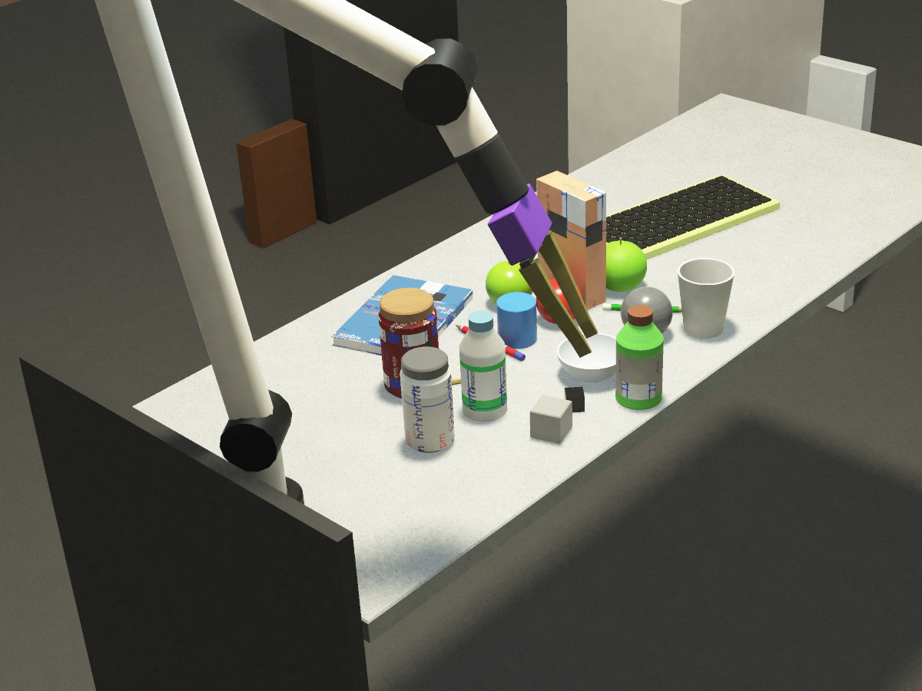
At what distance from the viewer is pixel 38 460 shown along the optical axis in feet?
11.167

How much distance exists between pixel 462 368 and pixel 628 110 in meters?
1.604

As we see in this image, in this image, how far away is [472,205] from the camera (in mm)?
4427

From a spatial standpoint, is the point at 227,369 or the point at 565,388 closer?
the point at 227,369

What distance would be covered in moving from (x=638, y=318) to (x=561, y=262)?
29.3 centimetres

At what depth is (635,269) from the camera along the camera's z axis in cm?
208.0

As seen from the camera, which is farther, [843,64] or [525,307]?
[843,64]

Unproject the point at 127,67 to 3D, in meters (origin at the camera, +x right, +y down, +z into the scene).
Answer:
(-0.312, -0.261, 1.415)

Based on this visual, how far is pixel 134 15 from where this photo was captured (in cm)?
139.3

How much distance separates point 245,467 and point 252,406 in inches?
2.85

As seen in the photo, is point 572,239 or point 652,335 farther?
point 572,239

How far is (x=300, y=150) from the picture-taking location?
4.228 m

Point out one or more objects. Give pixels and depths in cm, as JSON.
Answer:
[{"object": "bottle", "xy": [639, 361], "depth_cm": 182.5}, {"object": "jar", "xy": [427, 399], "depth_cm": 175.8}]

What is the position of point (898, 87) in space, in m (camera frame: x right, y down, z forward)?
(1.464, -0.862, 5.048)

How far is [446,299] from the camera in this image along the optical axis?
6.864 ft

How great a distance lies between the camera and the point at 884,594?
2886 millimetres

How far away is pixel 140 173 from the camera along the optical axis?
4730 mm

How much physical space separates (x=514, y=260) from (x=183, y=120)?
1.141 feet
